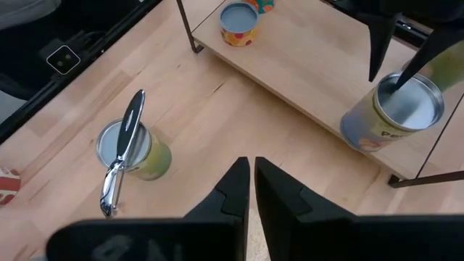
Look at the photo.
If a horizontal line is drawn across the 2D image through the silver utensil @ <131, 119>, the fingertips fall below it.
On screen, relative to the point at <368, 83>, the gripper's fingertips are lower.
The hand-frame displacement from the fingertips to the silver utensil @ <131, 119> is 13.4cm to the left, 3.2cm down and 17.4cm forward.
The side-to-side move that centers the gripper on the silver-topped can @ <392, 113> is 15.4cm to the right.
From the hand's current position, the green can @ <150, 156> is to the left.
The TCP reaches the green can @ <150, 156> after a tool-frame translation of 11.6cm to the left, 8.0cm down and 17.0cm forward.
